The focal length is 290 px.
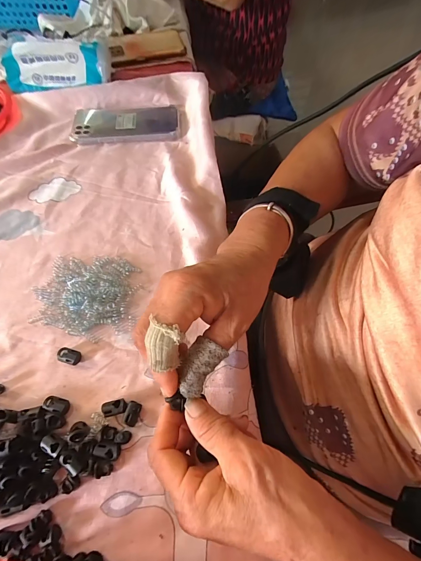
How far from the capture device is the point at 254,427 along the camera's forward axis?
0.247 m

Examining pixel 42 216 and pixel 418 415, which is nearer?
pixel 418 415

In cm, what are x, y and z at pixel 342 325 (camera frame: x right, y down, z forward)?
(11.1, 4.0, 24.6)

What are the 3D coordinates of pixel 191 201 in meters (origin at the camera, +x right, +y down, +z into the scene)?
(-0.024, -0.094, 0.363)

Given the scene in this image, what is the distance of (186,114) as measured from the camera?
0.496 meters

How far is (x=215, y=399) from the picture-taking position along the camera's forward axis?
0.247 metres

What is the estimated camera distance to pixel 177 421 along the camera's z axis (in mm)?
196

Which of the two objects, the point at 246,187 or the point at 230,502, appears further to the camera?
the point at 246,187

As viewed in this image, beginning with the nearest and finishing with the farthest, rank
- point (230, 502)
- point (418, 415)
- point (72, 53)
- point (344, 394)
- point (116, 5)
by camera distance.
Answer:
point (230, 502) → point (418, 415) → point (344, 394) → point (72, 53) → point (116, 5)

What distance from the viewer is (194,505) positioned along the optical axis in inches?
5.90

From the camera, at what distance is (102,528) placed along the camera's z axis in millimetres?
199

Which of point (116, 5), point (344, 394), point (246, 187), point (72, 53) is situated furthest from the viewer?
point (246, 187)

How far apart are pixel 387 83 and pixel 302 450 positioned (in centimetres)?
34.9

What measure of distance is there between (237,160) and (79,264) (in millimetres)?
810

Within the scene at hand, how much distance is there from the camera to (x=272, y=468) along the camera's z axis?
0.151m

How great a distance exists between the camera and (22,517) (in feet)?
0.651

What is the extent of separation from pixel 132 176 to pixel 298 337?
304 mm

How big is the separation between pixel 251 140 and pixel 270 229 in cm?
81.7

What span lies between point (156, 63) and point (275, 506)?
71.7cm

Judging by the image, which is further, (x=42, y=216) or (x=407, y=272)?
(x=42, y=216)

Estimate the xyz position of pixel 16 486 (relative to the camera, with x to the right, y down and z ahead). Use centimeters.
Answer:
(-14.8, 15.7, 19.8)

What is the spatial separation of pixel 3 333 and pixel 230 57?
0.874 meters

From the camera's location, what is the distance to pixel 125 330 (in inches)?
11.19
